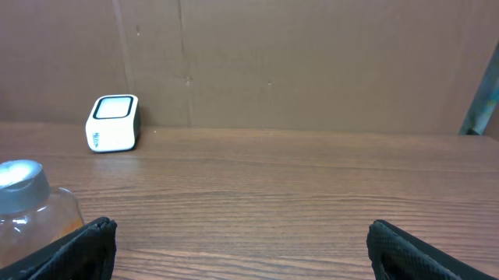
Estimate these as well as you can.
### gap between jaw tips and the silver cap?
Roughly 16.3cm

